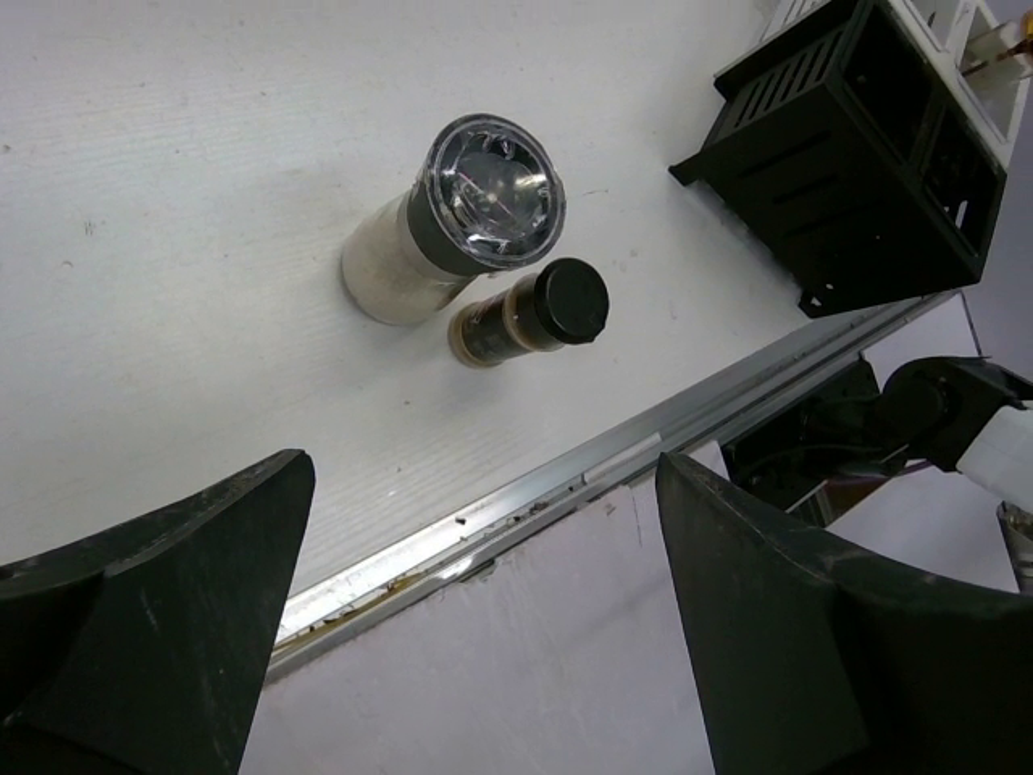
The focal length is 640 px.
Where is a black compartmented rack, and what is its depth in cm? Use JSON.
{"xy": [841, 146], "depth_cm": 39.3}
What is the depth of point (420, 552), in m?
0.361
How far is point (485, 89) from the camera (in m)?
0.406
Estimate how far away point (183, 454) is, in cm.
30.5
